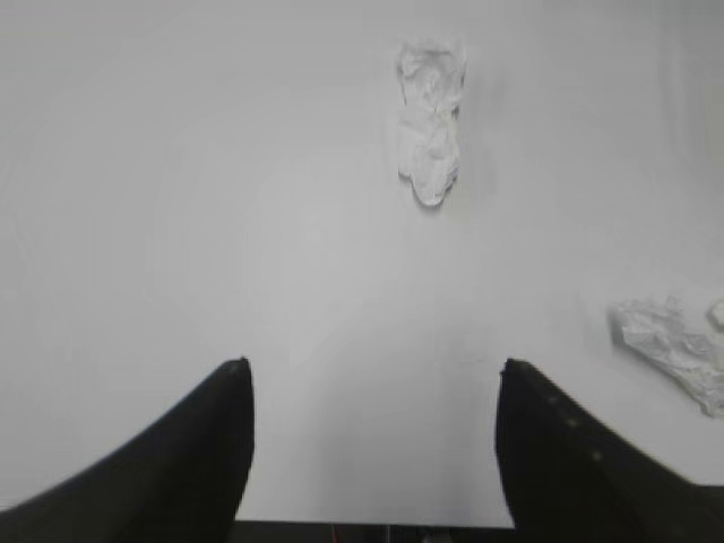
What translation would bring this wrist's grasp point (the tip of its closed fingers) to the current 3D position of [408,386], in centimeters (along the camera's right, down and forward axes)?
(2.4, 4.3, 19.0)

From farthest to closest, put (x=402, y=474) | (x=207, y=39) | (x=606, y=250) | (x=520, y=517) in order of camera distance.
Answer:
(x=207, y=39) → (x=606, y=250) → (x=402, y=474) → (x=520, y=517)

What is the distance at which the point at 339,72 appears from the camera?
0.35 meters

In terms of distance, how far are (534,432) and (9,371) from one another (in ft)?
1.03

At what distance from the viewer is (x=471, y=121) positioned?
34.2cm

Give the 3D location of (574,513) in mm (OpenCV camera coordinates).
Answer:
(30, 37, 80)

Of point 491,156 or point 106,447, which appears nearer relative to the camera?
point 106,447

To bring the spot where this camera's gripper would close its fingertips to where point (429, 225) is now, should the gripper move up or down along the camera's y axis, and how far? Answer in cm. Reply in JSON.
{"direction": "up", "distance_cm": 4.8}

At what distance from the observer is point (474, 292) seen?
321mm

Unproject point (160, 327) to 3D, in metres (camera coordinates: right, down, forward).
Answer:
(-0.115, 0.042, 0.317)

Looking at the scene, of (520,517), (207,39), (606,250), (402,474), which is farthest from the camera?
(207,39)

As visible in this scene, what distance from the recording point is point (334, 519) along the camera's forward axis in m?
0.30

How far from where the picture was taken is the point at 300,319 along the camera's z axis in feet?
1.04

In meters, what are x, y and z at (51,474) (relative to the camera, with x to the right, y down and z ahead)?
(-0.167, 0.119, 0.302)

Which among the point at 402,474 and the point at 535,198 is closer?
the point at 402,474

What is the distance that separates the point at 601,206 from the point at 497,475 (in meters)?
0.17

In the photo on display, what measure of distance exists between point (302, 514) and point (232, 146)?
21.3 cm

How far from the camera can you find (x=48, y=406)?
308mm

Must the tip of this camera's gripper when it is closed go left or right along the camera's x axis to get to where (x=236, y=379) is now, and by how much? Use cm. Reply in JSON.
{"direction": "left", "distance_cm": 2.6}

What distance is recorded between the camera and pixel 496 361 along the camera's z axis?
12.35 inches

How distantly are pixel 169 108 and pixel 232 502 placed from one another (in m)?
0.29

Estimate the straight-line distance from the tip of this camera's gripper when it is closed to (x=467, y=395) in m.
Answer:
0.20

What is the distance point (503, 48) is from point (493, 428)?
0.23 m

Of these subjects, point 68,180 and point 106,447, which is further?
point 68,180

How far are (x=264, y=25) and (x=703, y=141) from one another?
27.9cm

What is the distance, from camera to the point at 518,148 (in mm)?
339

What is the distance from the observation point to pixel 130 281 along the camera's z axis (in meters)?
0.32
